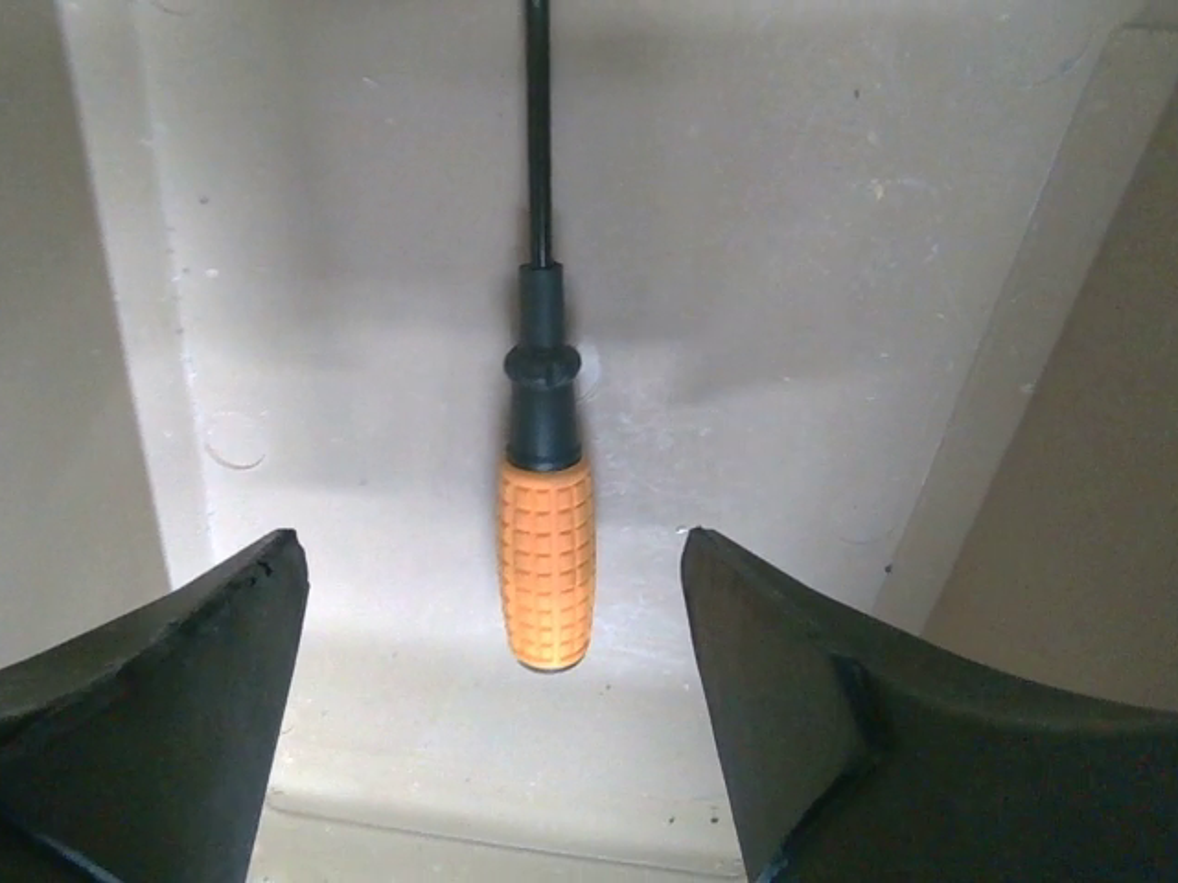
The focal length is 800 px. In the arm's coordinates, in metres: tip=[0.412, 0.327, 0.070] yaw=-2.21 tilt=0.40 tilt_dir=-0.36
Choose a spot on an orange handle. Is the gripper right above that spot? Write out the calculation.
Orange handle: pixel (543, 497)
Where the gripper would land: (511, 475)
Error right in the picture ≈ 0.008 m
Error up in the picture ≈ -0.004 m
Picture right, in the arm's axes = (cos(yaw), sin(yaw)) = (cos(-2.21), sin(-2.21)) = (-0.597, -0.803)
Picture up, in the arm's axes = (-sin(yaw), cos(yaw)) = (0.803, -0.597)
Move = error right · picture right + error up · picture up = 0.008 · (-0.597, -0.803) + (-0.004) · (0.803, -0.597) = (-0.008, -0.004) m
New position = tip + move = (0.412, 0.327) + (-0.008, -0.004) = (0.404, 0.323) m
Distance to move = √((-0.008)² + (-0.004)²) = 0.009 m
Lined up (within 0.02 m)? 0.009 < 0.02, so yes
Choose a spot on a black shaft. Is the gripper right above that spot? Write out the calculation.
Black shaft: pixel (543, 78)
Where the gripper would land: (511, 475)
Error right in the picture ≈ 0.005 m
Error up in the picture ≈ 0.077 m
Picture right, in the arm's axes = (cos(yaw), sin(yaw)) = (cos(-2.21), sin(-2.21)) = (-0.597, -0.803)
Picture up, in the arm's axes = (-sin(yaw), cos(yaw)) = (0.803, -0.597)
Move = error right · picture right + error up · picture up = 0.005 · (-0.597, -0.803) + 0.077 · (0.803, -0.597) = (0.059, -0.050) m
New position = tip + move = (0.412, 0.327) + (0.059, -0.050) = (0.471, 0.277) m
Distance to move = √(0.059² + (-0.050)²) = 0.077 m
Lined up (within 0.02 m)? 0.077 ≥ 0.02, so no
